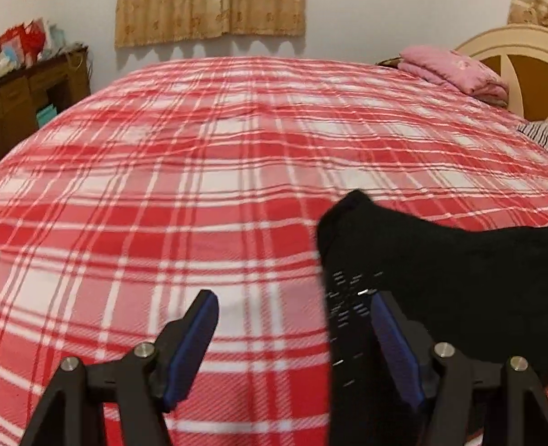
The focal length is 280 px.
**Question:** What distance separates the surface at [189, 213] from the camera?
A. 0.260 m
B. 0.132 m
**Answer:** A

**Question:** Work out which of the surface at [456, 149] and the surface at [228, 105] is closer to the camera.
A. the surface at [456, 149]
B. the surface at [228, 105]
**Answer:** A

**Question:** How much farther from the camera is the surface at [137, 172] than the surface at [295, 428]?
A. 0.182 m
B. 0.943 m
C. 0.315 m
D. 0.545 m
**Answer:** A

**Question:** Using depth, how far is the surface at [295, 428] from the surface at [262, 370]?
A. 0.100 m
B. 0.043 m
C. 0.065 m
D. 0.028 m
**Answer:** B

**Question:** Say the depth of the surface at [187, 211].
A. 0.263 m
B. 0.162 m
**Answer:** A

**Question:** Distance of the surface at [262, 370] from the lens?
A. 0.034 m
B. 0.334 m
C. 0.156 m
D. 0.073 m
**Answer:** C

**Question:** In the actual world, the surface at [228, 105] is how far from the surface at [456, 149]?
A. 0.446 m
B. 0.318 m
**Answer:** A

